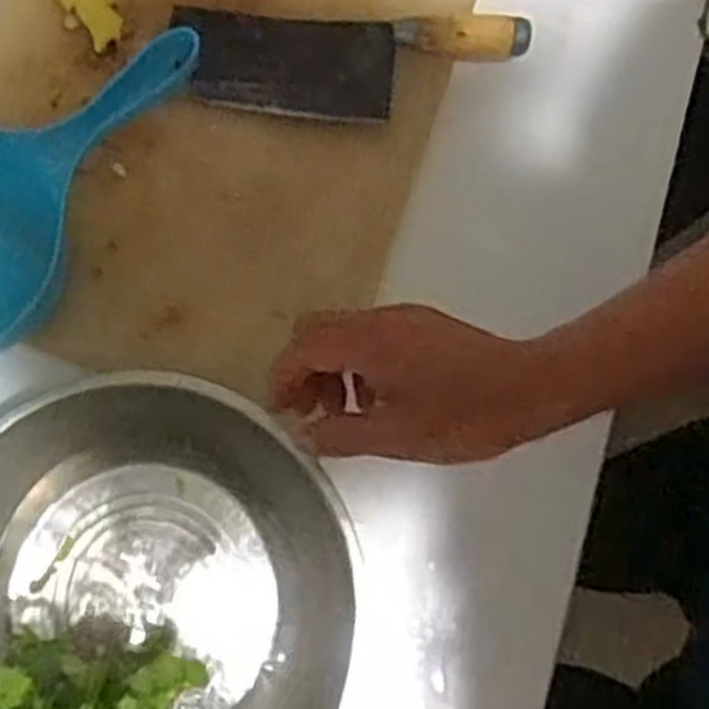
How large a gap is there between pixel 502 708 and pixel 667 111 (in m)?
0.445

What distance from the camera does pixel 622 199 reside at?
73.9 cm

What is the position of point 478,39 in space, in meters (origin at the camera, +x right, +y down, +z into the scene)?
(0.090, -0.231, 0.679)

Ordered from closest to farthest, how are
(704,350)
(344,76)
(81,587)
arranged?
(704,350) → (81,587) → (344,76)

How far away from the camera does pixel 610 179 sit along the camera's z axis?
2.421ft

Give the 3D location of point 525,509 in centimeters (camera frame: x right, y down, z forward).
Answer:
(10.8, 9.7, 64.9)

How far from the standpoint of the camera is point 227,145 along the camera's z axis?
66.1cm

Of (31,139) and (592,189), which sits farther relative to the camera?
(592,189)

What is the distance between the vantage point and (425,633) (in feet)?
2.099

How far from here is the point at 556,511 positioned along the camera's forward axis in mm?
646

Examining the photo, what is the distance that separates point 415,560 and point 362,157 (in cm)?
27.9

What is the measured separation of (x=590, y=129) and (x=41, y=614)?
52.6cm

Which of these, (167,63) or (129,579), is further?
(129,579)

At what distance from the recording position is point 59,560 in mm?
612

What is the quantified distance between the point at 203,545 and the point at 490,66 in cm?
40.9

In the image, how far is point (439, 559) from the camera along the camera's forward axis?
2.137ft

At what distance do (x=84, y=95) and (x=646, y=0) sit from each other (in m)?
0.445

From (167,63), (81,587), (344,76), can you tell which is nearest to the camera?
(167,63)

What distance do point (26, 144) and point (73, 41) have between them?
13.7cm

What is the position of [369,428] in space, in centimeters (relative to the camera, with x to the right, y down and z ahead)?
(0.6, 3.4, 47.5)

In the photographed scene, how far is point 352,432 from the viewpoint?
48.7 cm

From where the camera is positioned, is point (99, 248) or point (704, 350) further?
point (99, 248)

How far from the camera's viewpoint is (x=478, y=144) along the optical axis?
72.5 cm
